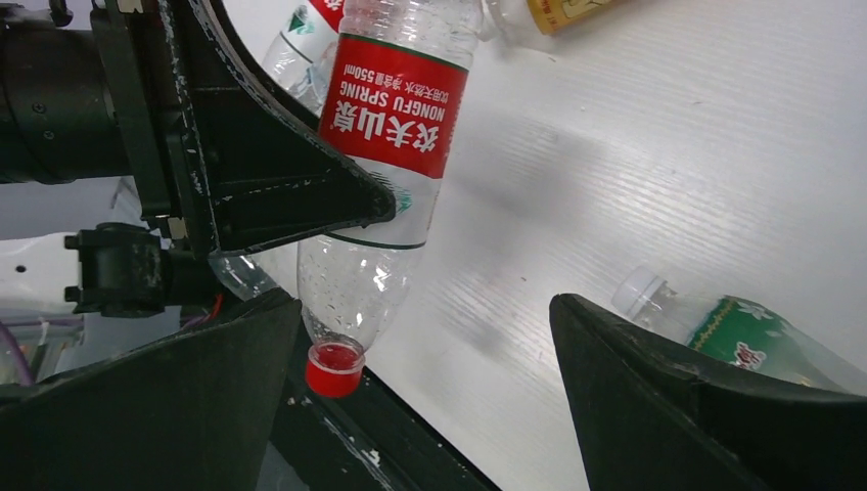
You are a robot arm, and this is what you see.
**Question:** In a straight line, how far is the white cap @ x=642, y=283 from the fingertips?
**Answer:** Looks like 6.3 inches.

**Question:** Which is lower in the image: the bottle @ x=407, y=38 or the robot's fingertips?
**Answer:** The robot's fingertips are lower in the image.

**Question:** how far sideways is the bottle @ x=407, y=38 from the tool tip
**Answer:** From here, 0.3 inches left.

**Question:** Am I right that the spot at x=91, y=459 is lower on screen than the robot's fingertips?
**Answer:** Yes.

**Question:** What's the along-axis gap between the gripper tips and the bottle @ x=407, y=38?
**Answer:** 4.2 inches from the fingertips.

